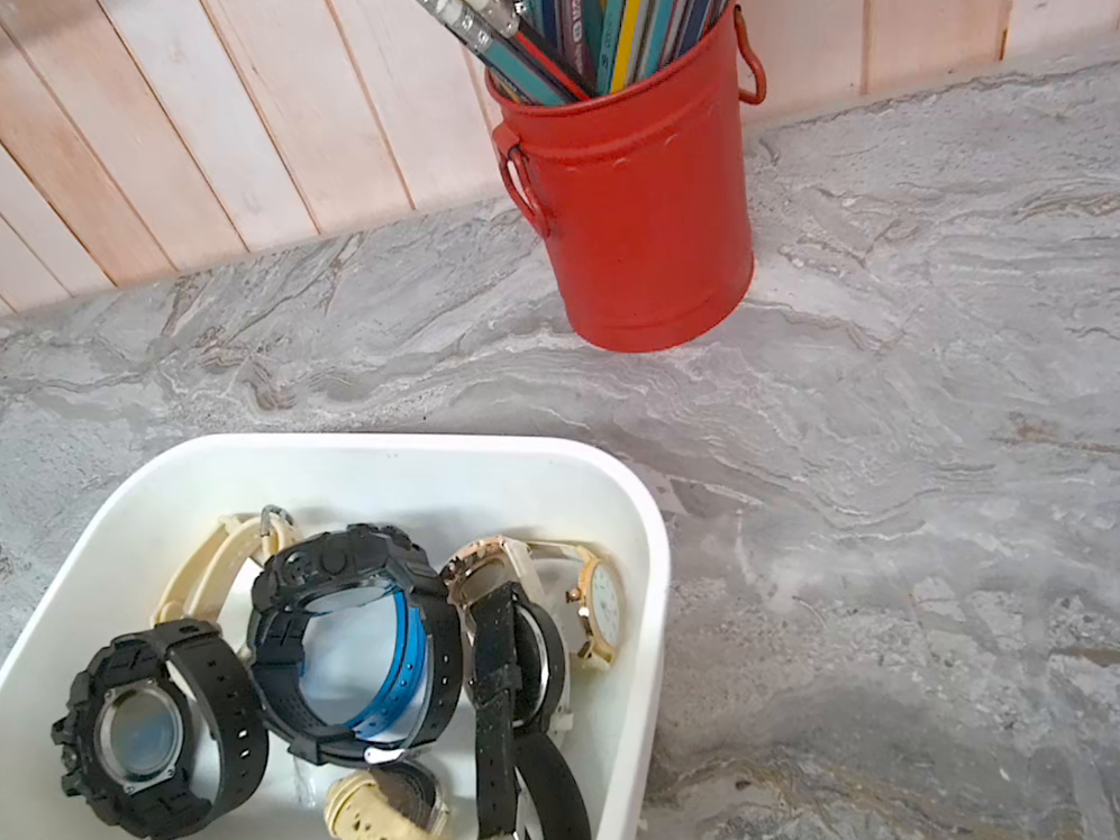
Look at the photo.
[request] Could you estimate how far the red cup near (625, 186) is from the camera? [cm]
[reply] Approximately 29.0 cm
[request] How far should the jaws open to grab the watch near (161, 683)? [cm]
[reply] Approximately 7.7 cm
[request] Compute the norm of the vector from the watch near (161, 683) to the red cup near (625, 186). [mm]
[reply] Approximately 251 mm
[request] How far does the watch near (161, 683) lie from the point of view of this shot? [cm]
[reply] Approximately 28.8 cm
